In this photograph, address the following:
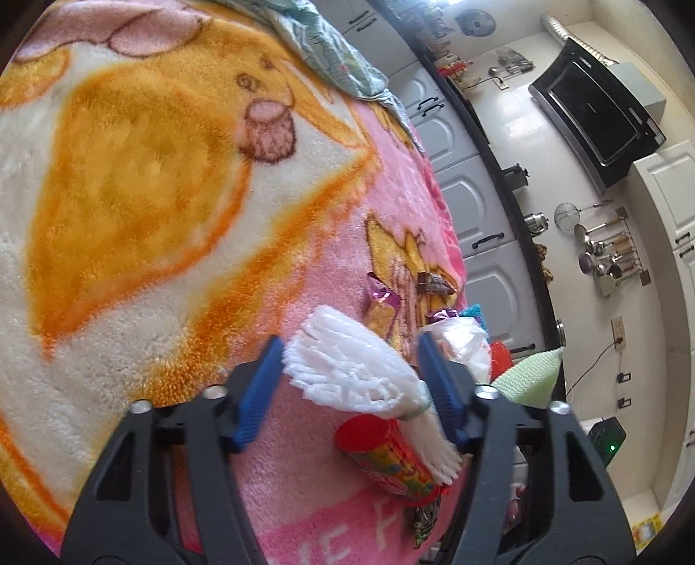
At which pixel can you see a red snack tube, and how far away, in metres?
(382,448), 0.109 metres

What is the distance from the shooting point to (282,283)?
135 mm

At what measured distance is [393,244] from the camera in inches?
10.10

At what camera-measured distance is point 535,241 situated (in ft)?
3.789

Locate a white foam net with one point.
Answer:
(347, 369)

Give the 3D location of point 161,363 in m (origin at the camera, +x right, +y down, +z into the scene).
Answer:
(-0.068, 0.032, 0.077)

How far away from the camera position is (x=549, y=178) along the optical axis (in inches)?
44.61

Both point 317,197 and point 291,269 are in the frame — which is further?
point 317,197

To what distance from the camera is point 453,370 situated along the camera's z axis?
0.089 meters

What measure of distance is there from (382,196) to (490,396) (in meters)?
0.237

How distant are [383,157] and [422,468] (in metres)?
0.325

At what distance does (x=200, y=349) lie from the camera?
91 mm

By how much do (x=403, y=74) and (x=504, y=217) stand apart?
1.087 meters

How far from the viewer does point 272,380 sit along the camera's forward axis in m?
0.093

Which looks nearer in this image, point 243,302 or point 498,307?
point 243,302

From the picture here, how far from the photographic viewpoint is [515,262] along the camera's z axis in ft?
2.554

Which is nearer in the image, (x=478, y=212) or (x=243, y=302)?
(x=243, y=302)

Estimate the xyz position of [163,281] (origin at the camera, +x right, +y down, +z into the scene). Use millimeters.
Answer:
(-72, 2, 86)

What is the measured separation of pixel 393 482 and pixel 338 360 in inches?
3.36
